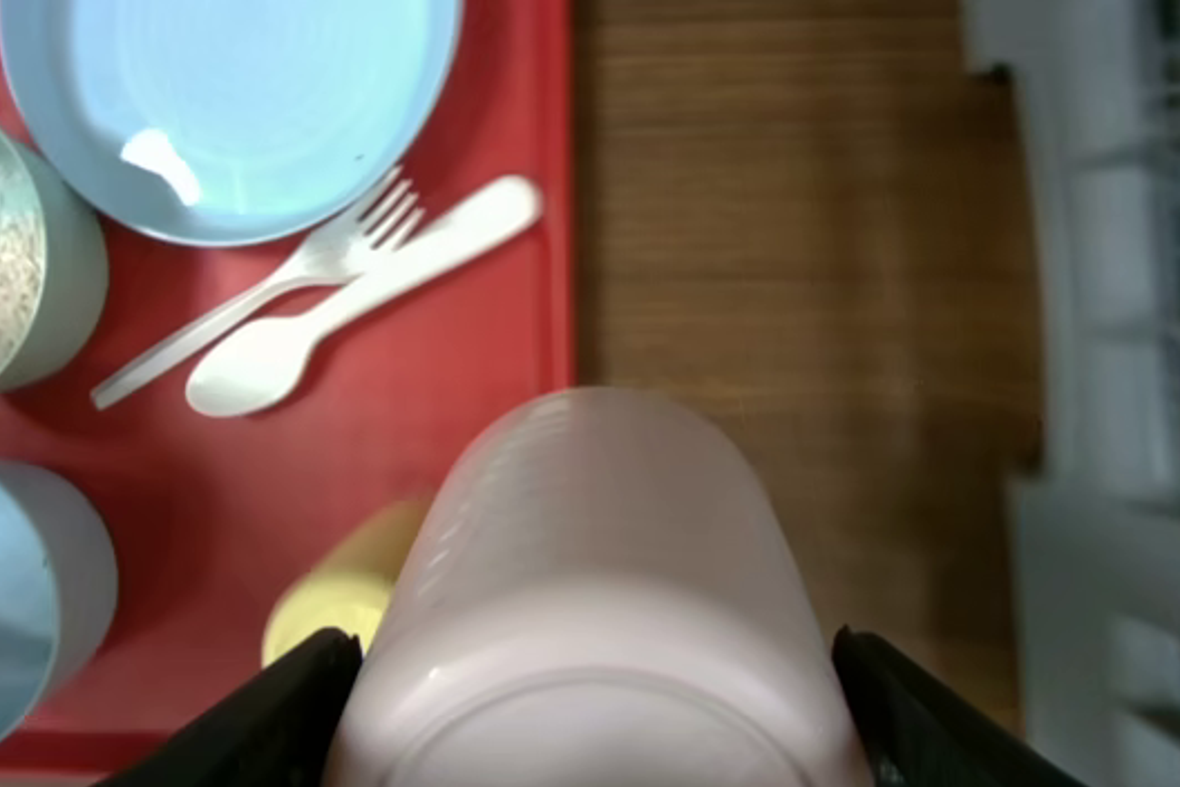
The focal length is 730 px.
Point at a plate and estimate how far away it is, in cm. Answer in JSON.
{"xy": [222, 112], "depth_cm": 29.4}
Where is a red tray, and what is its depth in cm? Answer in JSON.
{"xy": [226, 495], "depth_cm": 30.0}
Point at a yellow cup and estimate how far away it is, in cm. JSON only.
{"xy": [340, 595], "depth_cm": 20.7}
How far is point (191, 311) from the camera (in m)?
0.298
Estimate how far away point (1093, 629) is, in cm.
23.6
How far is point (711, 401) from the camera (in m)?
0.284
